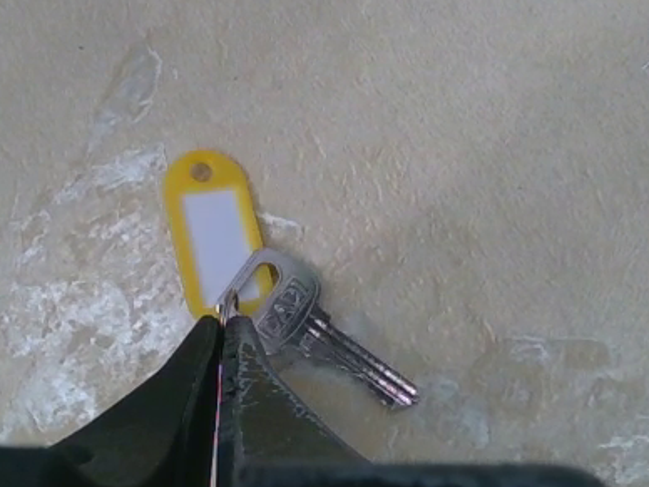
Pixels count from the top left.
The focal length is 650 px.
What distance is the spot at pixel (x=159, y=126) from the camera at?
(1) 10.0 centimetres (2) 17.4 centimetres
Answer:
2
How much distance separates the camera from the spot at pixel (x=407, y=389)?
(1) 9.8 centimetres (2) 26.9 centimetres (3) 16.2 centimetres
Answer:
3
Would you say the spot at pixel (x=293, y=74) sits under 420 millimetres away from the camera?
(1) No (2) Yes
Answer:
2
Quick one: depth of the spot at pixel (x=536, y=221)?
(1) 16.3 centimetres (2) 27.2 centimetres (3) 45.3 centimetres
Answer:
1
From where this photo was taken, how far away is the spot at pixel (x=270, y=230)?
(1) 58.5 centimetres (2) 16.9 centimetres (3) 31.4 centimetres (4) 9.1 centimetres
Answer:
2
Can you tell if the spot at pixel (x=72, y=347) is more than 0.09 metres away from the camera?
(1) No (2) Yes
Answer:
2
